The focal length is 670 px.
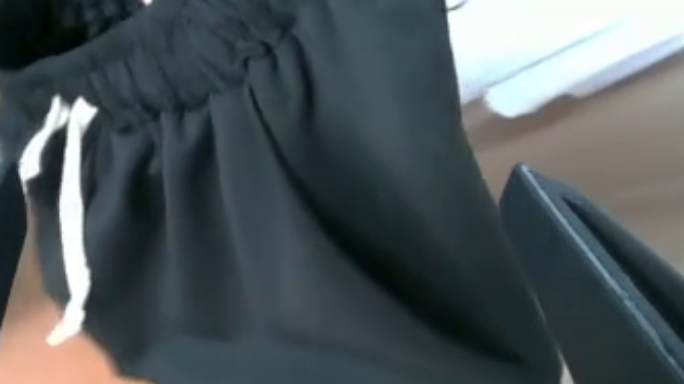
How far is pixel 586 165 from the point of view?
35.82 inches

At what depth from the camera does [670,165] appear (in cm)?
82.7

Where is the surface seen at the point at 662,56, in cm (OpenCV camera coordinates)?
(30.0, -12.8, 70.8)

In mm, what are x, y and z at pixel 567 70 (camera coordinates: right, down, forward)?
(227, -124, 747)

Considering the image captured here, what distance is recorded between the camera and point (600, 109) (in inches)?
32.01

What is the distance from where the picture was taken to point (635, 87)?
759mm

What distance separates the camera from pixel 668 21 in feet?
2.158

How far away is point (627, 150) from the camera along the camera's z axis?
84.7 cm

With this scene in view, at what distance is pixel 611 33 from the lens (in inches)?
27.66

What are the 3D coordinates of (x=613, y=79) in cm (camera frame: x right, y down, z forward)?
(27.4, -11.5, 75.6)

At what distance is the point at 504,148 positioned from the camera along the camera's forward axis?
0.974 m

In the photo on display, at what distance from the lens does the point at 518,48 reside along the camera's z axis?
789mm
